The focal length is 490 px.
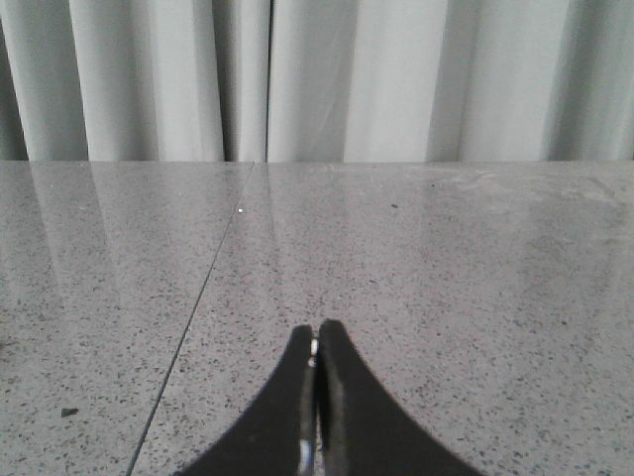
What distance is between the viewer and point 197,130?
0.673 metres

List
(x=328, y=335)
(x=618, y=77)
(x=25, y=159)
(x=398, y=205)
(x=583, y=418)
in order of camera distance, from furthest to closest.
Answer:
(x=25, y=159) > (x=618, y=77) > (x=398, y=205) > (x=583, y=418) > (x=328, y=335)

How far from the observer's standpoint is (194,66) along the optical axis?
638 mm

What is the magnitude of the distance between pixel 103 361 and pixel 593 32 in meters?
0.705

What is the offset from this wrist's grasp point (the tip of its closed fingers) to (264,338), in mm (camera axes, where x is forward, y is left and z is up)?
(177, 33, -35)

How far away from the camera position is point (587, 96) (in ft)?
2.256

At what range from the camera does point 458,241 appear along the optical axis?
0.430 metres

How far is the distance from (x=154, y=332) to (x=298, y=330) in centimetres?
21.8

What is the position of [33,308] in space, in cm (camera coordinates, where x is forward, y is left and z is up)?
(32.5, 18.5, -5.4)

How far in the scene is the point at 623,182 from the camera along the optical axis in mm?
602

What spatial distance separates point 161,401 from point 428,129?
21.26 inches

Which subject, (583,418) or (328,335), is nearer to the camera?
(328,335)

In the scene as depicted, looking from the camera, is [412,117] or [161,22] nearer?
[161,22]

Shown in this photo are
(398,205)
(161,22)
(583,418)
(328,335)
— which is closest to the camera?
(328,335)

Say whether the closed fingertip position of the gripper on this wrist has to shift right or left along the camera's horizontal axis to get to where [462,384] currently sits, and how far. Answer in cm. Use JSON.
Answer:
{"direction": "right", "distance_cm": 7.4}

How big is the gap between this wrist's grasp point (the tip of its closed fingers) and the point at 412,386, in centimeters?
15.5

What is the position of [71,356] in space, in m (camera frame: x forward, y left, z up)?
(0.278, 0.137, -0.073)

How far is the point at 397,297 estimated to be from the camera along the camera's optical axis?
34.0 centimetres

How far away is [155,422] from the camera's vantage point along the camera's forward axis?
23.1 centimetres

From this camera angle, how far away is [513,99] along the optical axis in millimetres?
677

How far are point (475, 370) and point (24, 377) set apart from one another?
241 mm

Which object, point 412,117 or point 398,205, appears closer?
point 398,205

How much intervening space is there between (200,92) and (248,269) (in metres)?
0.360

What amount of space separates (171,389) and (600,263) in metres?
0.335

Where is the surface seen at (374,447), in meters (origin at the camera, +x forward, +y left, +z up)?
(0.066, -0.008, -0.030)

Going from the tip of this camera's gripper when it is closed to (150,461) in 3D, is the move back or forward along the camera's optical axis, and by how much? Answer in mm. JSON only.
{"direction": "forward", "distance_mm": 94}

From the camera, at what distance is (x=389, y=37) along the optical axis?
25.05 inches
